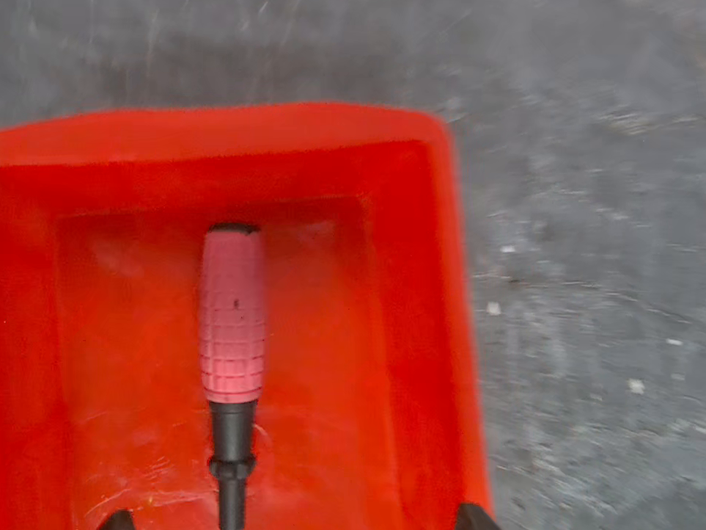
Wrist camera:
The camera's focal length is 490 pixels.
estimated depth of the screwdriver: 0.157 m
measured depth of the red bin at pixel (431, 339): 0.153 m
